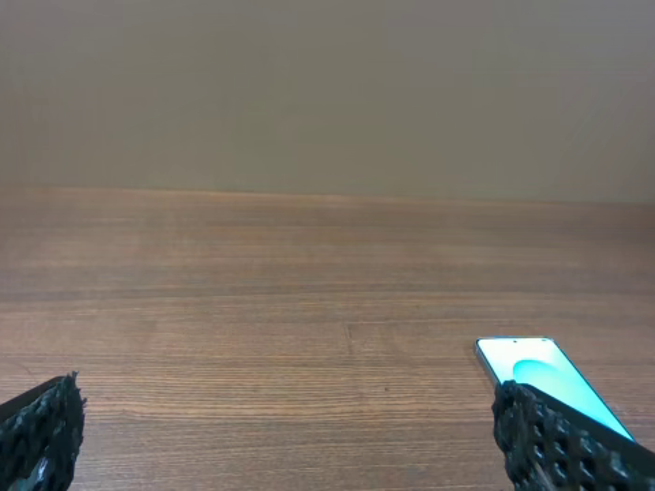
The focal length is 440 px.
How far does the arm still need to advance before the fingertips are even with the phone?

That'd be 0.205 metres.

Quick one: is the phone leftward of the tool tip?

no

